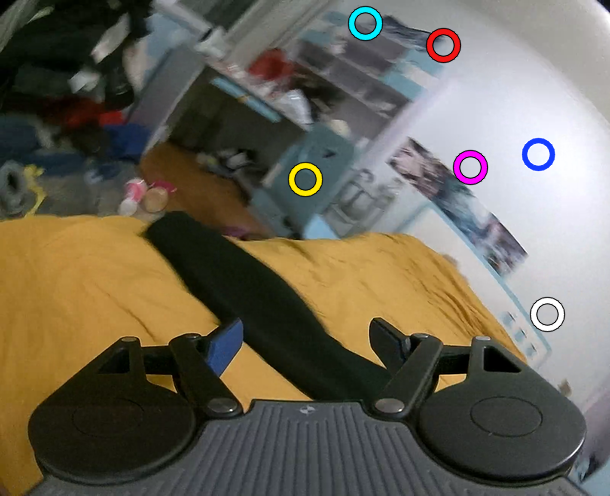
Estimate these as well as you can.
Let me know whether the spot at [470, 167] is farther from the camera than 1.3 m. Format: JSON {"answer": true}
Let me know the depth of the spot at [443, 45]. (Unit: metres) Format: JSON {"answer_m": 1.75}
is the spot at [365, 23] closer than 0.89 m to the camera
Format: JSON {"answer": false}
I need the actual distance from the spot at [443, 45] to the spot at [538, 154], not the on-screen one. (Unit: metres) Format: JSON {"answer_m": 1.21}
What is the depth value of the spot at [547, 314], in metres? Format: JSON {"answer_m": 1.54}
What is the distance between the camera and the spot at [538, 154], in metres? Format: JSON {"answer_m": 1.55}
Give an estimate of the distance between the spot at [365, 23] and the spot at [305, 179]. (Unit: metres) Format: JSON {"answer_m": 1.99}
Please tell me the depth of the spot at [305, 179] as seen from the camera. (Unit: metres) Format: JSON {"answer_m": 1.13}
